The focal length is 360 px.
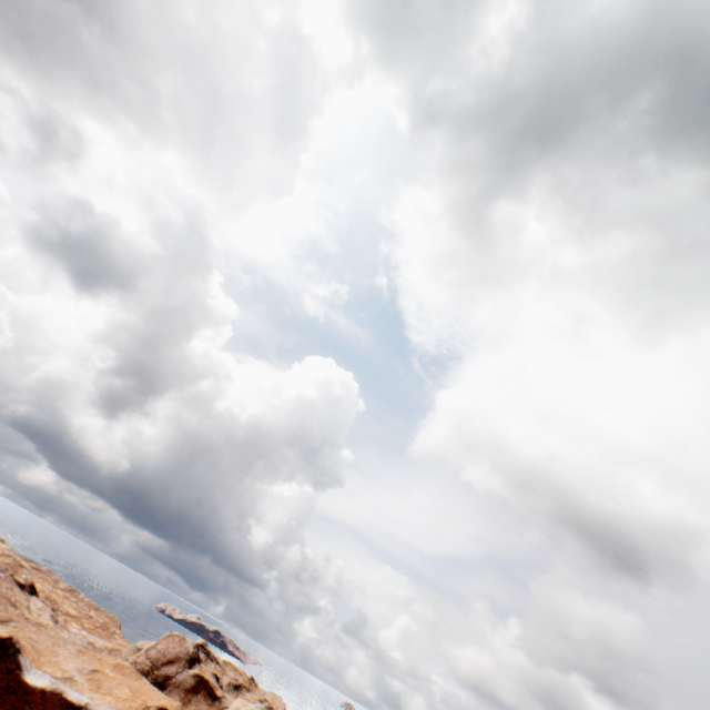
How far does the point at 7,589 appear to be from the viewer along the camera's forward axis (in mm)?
27859

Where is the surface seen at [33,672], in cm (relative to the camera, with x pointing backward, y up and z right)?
(-1978, -1771, -1790)

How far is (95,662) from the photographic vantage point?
84.9 feet

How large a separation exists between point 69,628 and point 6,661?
51.1 ft

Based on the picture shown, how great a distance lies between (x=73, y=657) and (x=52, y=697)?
7.94 metres

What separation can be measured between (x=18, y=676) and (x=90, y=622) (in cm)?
3489

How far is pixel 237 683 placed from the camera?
51.0 meters

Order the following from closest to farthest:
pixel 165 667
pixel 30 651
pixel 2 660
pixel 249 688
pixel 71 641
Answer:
1. pixel 2 660
2. pixel 30 651
3. pixel 71 641
4. pixel 165 667
5. pixel 249 688

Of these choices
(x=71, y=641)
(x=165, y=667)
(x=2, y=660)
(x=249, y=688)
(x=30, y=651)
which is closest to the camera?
(x=2, y=660)

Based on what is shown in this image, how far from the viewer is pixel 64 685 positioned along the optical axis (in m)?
21.2

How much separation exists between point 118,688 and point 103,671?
1919mm

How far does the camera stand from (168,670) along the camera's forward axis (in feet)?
125

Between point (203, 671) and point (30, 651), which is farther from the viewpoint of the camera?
point (203, 671)

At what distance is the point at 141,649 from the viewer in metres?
40.7

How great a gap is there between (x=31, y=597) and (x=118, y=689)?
12936 mm

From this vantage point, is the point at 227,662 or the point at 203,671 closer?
the point at 203,671

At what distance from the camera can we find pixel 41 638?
25844mm

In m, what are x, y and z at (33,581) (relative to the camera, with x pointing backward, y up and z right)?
(-31.30, -20.00, -28.31)

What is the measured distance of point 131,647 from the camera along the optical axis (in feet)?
136

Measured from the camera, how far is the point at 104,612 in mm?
50312

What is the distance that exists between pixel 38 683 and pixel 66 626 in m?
15.6

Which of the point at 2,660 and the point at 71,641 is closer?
the point at 2,660

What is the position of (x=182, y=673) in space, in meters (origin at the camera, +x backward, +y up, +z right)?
(-37.84, -34.00, -18.39)
